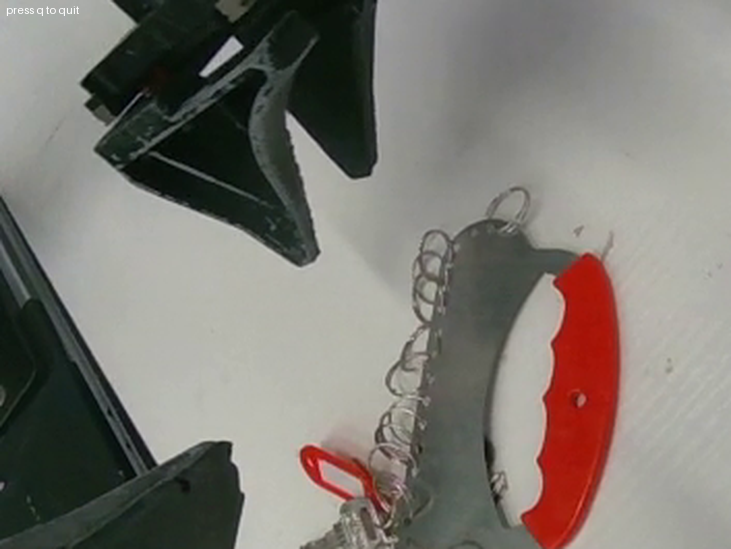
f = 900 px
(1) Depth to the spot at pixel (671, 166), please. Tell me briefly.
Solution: Somewhere near 34.3cm.
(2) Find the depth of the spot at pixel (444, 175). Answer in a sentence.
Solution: I'd estimate 41.9cm.
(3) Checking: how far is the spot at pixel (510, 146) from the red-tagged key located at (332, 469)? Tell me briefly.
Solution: Looks like 16.6cm.
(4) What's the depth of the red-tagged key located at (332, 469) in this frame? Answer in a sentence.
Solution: Its depth is about 40.8cm.
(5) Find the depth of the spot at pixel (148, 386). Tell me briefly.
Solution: Maybe 51.3cm.
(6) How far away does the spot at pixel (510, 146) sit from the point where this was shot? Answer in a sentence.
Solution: I'd say 39.8cm.
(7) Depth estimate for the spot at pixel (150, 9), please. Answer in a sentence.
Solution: That's 29.3cm.
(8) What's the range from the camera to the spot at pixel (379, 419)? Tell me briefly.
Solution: Depth: 39.7cm.
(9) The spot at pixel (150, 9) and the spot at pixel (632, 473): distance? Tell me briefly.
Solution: 22.4cm
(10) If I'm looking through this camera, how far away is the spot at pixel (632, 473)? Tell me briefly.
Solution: Roughly 31.6cm.
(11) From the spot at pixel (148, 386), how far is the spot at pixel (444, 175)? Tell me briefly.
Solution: Close to 21.1cm.
